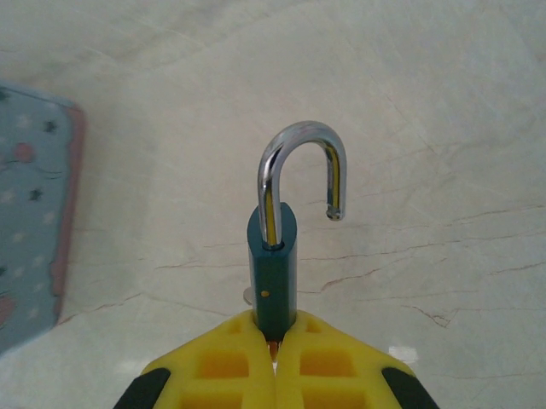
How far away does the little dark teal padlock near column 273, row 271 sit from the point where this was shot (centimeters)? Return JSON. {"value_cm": 7.4}
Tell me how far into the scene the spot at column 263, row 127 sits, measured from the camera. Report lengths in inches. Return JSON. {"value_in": 6.1}
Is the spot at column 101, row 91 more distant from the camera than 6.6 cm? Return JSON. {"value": true}
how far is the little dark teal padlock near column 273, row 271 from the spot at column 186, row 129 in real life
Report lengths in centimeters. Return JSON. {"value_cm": 10.8}
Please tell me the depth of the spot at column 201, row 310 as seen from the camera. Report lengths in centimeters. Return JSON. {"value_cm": 16.7}
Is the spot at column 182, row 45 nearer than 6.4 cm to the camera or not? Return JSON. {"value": false}
